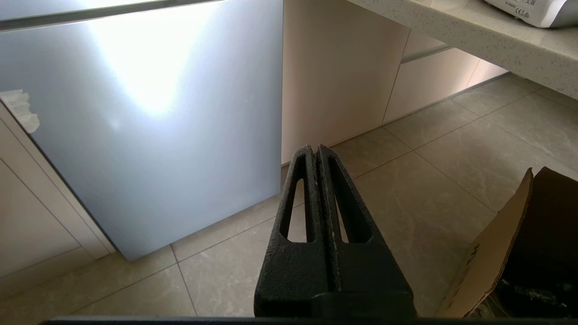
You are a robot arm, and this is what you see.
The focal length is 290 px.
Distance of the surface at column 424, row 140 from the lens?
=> 1.540m.
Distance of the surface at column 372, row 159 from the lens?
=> 1.430m.
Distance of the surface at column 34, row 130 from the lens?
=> 0.612m.
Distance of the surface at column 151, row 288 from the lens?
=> 0.967m.
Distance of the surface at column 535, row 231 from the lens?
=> 1.002m.
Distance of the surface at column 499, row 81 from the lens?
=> 1.996m.
